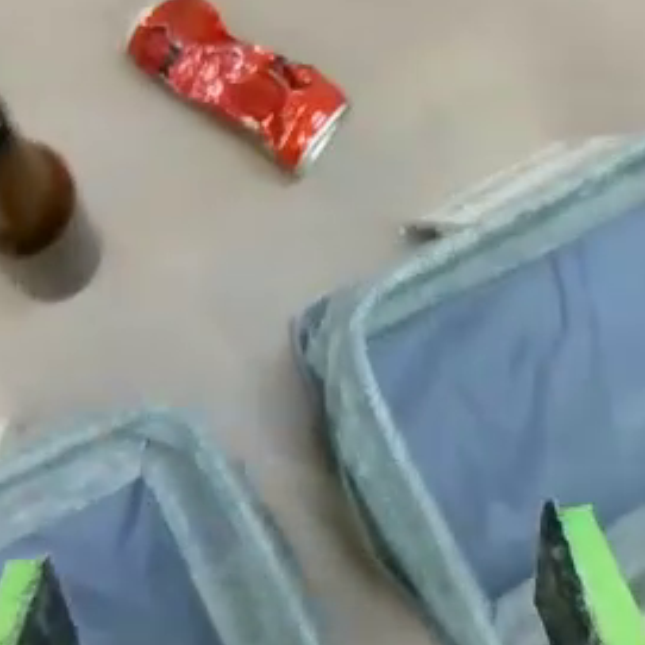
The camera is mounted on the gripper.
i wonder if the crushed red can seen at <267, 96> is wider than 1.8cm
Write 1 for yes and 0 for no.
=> 1
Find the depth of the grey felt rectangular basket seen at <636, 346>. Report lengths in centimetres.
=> 48.0
